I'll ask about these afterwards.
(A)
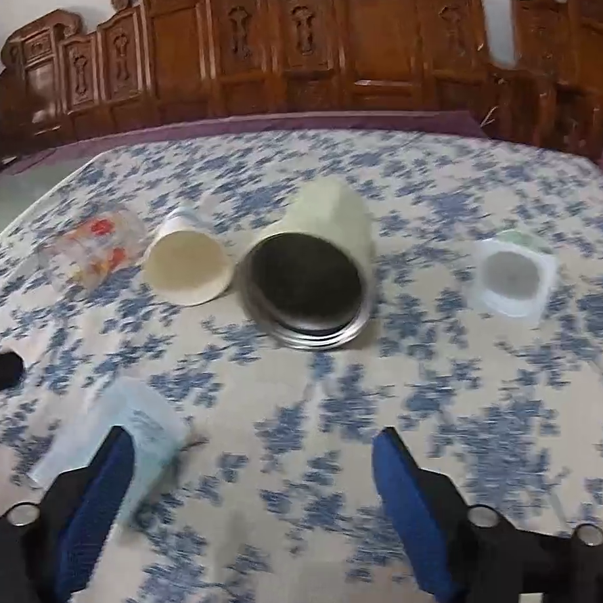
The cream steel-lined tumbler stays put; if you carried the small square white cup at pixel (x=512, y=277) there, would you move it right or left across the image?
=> left
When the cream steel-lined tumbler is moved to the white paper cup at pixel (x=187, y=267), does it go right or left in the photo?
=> left
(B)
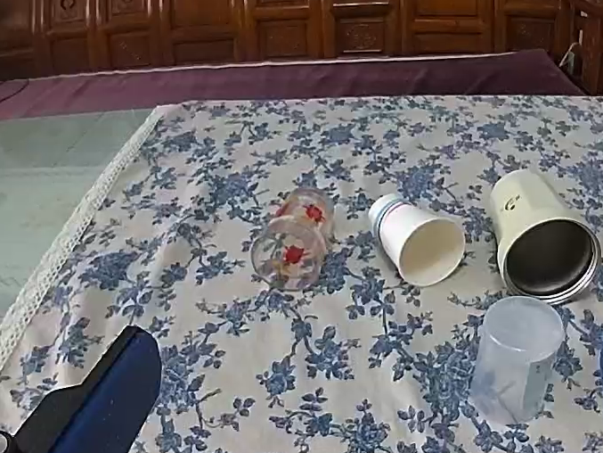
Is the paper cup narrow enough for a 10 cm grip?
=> yes
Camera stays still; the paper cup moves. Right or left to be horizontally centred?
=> left
